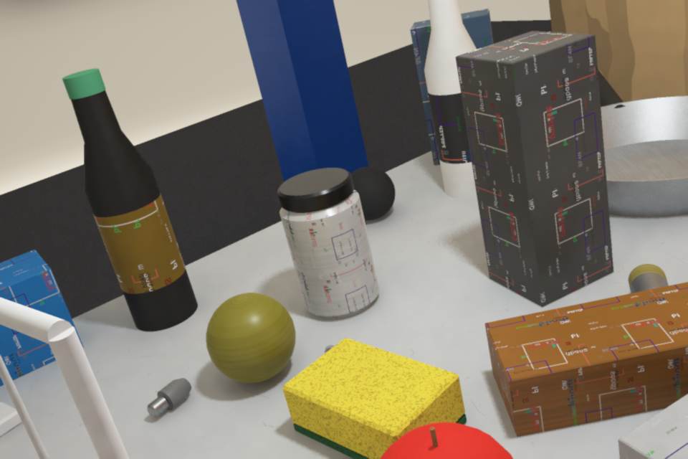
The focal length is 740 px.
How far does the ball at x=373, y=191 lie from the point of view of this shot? Maybe 76 cm.
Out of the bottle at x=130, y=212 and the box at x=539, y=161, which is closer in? Should be the box.
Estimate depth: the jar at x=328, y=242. Close to 58 cm.
